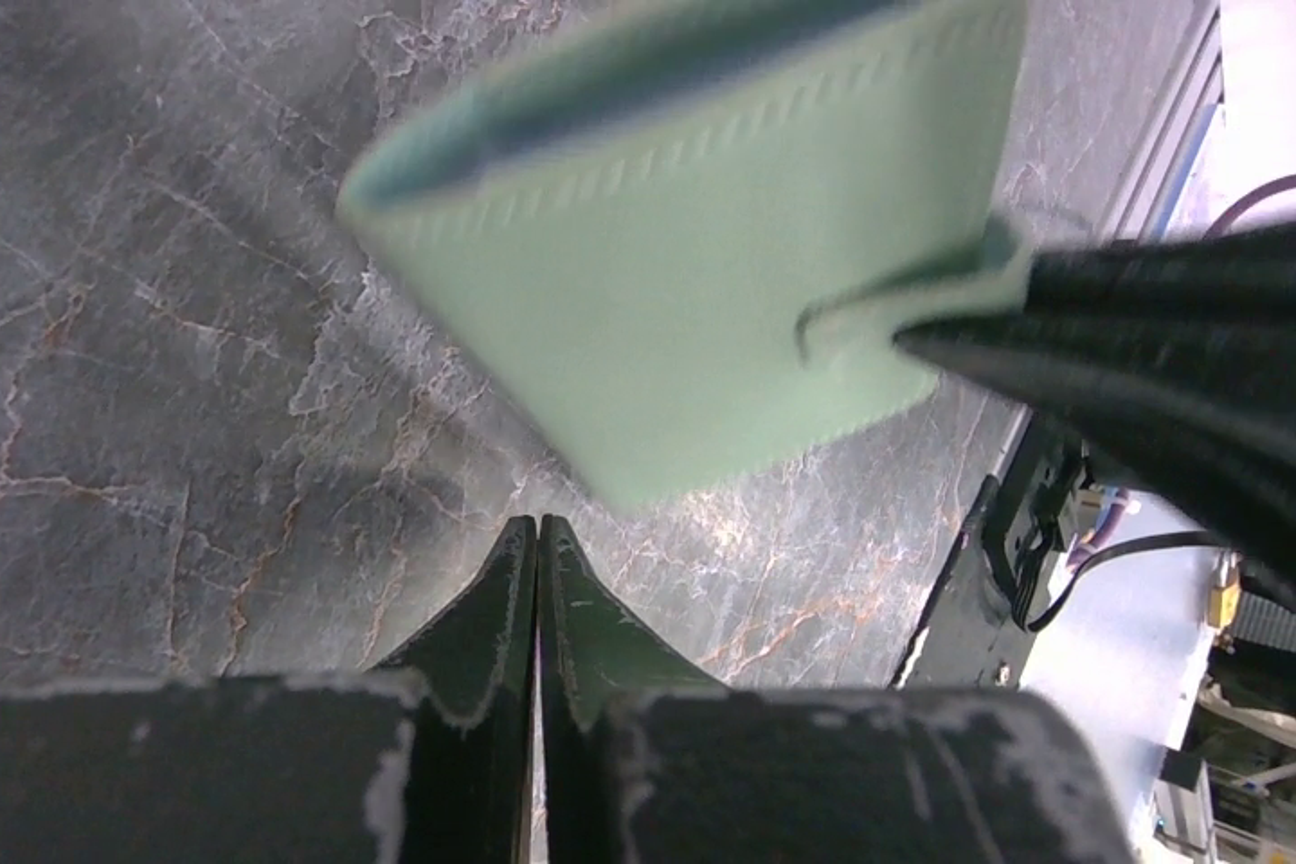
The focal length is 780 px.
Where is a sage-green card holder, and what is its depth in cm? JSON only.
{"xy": [679, 206], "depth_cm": 9.2}
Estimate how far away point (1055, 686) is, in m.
0.43
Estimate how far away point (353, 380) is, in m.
0.14
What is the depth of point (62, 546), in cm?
11.1
